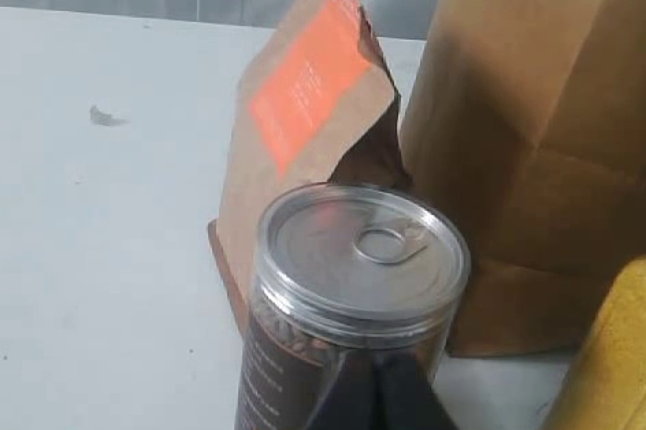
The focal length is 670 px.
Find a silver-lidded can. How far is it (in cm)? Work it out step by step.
Position in the image: (362, 267)
Edge pixels: (247, 331), (440, 354)
Span in the image = √((440 - 247)² + (354 - 331)²) = 194 px
Actual span ≈ 6.5 cm
Depth = focal length × actual span / span in the image = 670 × 6.5 / 194 = 22.4 cm
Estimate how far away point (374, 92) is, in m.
0.259
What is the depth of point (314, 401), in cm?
21.9
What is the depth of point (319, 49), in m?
0.299
